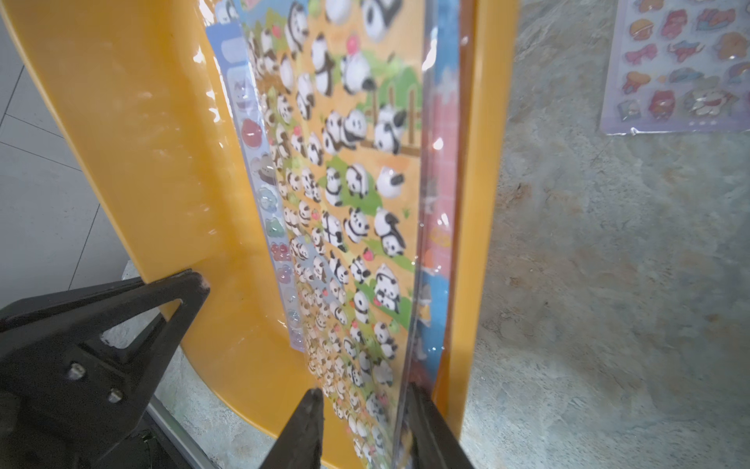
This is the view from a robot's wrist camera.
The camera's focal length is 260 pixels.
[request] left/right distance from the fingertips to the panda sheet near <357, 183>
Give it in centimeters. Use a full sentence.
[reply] The side offset from the fingertips to the panda sheet near <357, 183> works out to 0.3 centimeters left.
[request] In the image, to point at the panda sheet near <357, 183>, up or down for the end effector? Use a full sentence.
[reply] In image space, the end effector points at the panda sheet near <357, 183> after moving up.
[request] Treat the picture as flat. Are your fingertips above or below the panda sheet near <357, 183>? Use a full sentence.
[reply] The fingertips appear below the panda sheet near <357, 183> in the picture.
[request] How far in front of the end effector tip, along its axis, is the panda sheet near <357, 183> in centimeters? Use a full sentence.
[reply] The gripper's remaining advance to be level with the panda sheet near <357, 183> is 1.5 centimeters.
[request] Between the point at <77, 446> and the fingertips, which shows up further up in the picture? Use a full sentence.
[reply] The fingertips are further up in the picture.
